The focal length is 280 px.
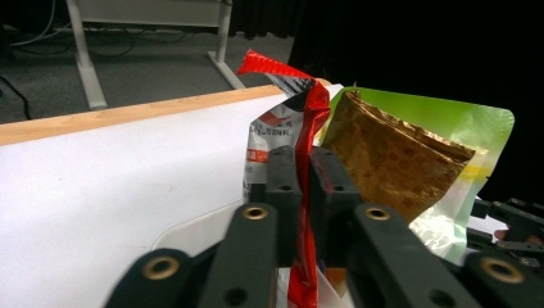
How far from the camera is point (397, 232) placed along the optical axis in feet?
0.210

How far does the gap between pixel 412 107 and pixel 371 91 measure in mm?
35

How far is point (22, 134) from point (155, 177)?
17.1cm

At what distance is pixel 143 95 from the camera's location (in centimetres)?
140.9

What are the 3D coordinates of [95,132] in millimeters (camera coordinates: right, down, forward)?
(-219, -27, 343)

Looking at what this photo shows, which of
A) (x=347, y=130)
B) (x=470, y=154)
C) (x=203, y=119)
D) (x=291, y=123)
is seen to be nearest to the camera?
(x=291, y=123)

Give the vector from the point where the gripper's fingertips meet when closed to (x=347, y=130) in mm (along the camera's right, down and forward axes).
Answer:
(42, -24, 77)

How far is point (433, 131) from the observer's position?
0.221 meters

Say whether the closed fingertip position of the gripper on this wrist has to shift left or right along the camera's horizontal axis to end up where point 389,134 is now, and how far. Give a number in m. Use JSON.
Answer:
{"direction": "right", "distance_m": 0.062}

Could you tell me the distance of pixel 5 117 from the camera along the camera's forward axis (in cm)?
111.3

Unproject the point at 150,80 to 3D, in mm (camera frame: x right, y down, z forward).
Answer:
(-665, -406, 1516)

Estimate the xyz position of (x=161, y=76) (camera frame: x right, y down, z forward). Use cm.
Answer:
(-62.9, -44.1, 156.8)

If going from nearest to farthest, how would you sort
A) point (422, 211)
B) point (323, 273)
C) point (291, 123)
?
1. point (291, 123)
2. point (422, 211)
3. point (323, 273)

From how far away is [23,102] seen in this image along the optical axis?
118.6cm

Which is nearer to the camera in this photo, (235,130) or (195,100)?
(235,130)

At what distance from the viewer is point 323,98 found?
0.107 m

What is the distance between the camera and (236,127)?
0.420 m

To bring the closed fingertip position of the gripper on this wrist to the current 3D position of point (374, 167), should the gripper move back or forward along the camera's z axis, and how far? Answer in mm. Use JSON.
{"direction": "forward", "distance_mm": 69}

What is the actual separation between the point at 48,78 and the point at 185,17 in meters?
0.750

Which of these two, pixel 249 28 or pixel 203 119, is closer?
pixel 203 119

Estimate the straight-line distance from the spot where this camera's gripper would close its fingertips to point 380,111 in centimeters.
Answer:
9.2

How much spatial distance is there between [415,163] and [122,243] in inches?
10.13

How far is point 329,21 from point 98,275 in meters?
1.299

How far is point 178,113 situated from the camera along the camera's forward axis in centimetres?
40.8

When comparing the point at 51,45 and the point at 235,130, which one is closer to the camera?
the point at 235,130

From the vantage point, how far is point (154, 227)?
27.9cm

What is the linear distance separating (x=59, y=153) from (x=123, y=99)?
1.179 m
